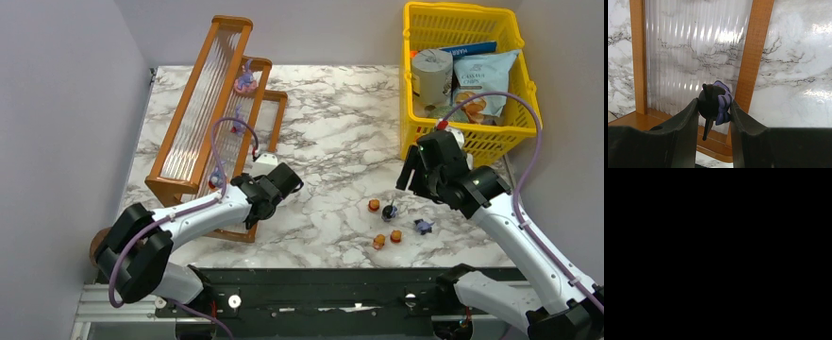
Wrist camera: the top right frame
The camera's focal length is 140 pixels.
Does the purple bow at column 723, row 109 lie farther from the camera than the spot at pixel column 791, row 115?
nope
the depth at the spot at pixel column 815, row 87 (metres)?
0.156 m
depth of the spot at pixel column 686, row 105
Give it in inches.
8.8 in
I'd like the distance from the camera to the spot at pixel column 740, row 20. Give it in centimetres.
16.5 cm
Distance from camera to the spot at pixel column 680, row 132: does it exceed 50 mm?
yep
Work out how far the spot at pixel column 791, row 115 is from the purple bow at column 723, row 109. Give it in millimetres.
101 mm
